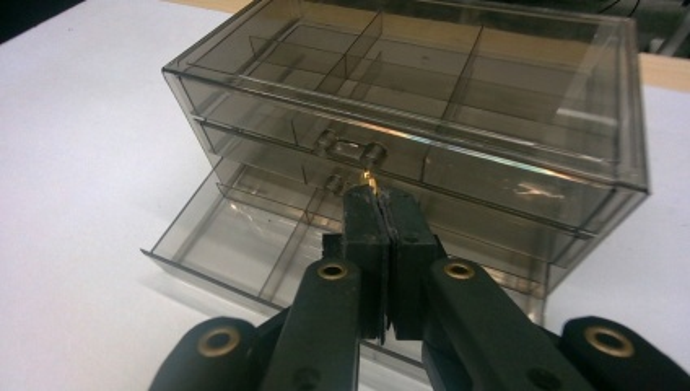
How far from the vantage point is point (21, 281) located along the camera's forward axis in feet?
0.780

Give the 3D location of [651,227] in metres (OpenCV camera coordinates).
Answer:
(0.204, 0.021, 0.232)

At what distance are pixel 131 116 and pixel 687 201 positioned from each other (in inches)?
18.20

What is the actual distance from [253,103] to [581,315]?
0.219 m

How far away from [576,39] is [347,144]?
16.4 centimetres

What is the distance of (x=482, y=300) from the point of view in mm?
64

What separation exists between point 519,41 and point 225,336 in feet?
0.818

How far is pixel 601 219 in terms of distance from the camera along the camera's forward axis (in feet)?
0.471

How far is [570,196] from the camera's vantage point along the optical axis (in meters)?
0.144

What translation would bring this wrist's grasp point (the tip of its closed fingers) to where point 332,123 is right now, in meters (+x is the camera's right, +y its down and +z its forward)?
(-0.014, -0.043, 0.057)

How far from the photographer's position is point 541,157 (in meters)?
0.137

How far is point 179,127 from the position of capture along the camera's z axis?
1.070ft

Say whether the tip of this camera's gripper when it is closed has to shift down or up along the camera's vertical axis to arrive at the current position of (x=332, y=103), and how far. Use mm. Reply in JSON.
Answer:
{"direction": "up", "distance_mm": 52}

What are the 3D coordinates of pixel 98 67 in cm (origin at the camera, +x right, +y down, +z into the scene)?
(-28.0, -14.7, 40.0)

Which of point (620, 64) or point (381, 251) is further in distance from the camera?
point (620, 64)

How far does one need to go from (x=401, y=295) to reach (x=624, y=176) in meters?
0.106

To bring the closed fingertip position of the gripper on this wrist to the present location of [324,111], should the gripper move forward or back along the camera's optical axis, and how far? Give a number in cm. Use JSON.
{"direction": "forward", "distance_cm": 5.5}

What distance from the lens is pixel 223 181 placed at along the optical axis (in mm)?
266

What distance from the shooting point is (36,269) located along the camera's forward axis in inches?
9.54

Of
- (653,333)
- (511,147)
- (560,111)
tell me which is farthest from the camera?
(560,111)

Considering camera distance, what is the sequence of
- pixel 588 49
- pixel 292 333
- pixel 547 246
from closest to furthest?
1. pixel 292 333
2. pixel 547 246
3. pixel 588 49

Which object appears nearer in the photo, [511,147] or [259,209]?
[511,147]

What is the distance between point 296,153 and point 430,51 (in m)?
0.133

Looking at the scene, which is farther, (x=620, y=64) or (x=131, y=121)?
(x=131, y=121)

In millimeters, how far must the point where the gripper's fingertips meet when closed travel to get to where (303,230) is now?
138

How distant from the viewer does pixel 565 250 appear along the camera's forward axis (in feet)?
0.545

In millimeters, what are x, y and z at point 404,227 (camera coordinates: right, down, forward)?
(15, 7, 85)
